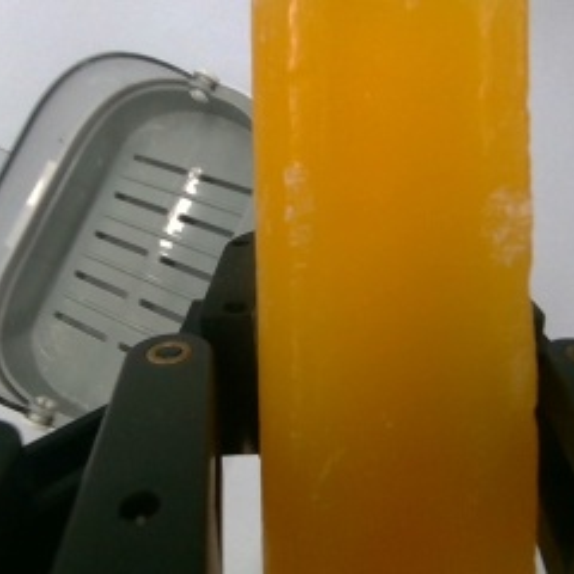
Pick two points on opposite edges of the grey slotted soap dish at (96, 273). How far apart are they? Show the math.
Physical span ≈ 13.3 cm
Opposite edges: (1, 401), (200, 74)
Span in the image = sqrt((200 - 1)^2 + (401 - 74)^2) = 383 px
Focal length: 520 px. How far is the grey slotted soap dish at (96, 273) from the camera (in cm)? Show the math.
Distance from the camera = focal length * physical span / span in the image = 520 * 13.3 / 383 = 18.1 cm
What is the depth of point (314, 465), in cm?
6.9
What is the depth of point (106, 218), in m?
0.192
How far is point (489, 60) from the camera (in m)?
0.070
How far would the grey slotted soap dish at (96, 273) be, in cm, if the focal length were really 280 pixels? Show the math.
Distance from the camera = focal length * physical span / span in the image = 280 * 13.3 / 383 = 9.7 cm
